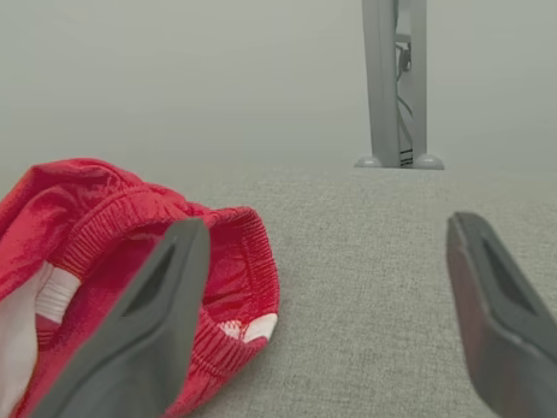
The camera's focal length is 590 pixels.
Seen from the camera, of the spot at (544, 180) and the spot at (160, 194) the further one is the spot at (544, 180).
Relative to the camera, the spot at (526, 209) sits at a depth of 36 cm.
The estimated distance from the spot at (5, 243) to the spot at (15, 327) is 3 cm.
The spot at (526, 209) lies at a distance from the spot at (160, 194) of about 23 cm.
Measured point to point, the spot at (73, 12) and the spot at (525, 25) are 55 cm apart.
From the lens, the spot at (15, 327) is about 23 cm away.
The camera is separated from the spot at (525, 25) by 62 cm.
